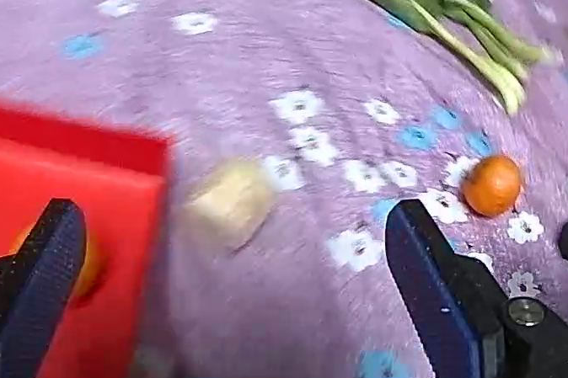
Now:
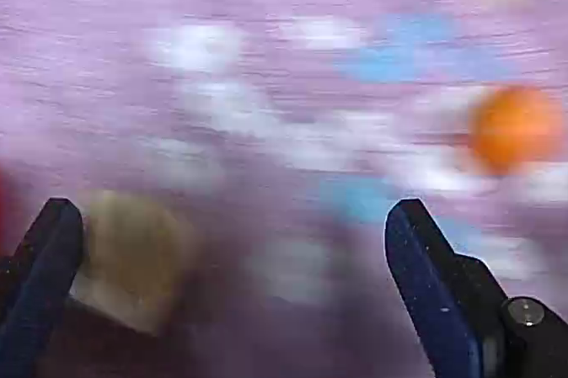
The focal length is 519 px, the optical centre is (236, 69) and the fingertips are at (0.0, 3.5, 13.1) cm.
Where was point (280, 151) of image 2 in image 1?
[338, 175]
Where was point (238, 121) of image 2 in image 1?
[313, 153]
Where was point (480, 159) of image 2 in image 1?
[467, 202]
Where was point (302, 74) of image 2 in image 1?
[359, 133]
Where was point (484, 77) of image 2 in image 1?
[483, 155]
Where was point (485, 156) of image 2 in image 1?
[470, 200]
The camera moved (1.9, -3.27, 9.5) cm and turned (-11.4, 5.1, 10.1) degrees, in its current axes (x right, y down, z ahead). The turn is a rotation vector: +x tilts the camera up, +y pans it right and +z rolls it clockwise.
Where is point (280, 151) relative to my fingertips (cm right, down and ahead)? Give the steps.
Same point in image 1: (338, 175)
Lens distortion: small
Without the rotation = (338, 175) rotated by (11.4, -5.1, -10.1) degrees = (297, 55)
Shift in y = 55 - 151 = -96 px
Pixels from centre = 55 - 69 = -14 px
Depth = (focal length · move down - pixels from centre · move ahead) / shift = (519 · (-3.27) - (-14) · 9.5) / (-96) = (-1697.13 - (-133)) / (-96) = -1564.13 / (-96) = 16.3 cm
Right of the camera = (x - centre x) · depth / focal length = (280 - 236) · 16.3 / 519 = 1.4 cm
Down from the camera = (y - centre y) · depth / focal length = (151 - 69) · 16.3 / 519 = 2.6 cm
From the fingertips = (right, down, depth) - fingertips = (1.4, 2.6, 16.3) - (0.0, 3.5, 13.1) = (1.4, -0.9, 3.2) cm
If I closed now, would that point be between the fingertips? no
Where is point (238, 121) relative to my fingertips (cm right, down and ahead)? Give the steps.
Same point in image 1: (313, 153)
Lens distortion: small
Without the rotation = (313, 153) rotated by (11.4, -5.1, -10.1) degrees = (270, 39)
Shift in y = 39 - 121 = -82 px
Pixels from centre = 39 - 69 = -30 px
Depth = (focal length · move down - pixels from centre · move ahead) / shift = (519 · (-3.27) - (-30) · 9.5) / (-82) = (-1697.13 - (-285)) / (-82) = -1412.13 / (-82) = 17.2 cm
Right of the camera = (x - centre x) · depth / focal length = (238 - 236) · 17.2 / 519 = 0.1 cm
Down from the camera = (y - centre y) · depth / focal length = (121 - 69) · 17.2 / 519 = 1.7 cm
From the fingertips = (right, down, depth) - fingertips = (0.1, 1.7, 17.2) - (0.0, 3.5, 13.1) = (0.1, -1.8, 4.1) cm
If I closed now, would that point be between the fingertips? no
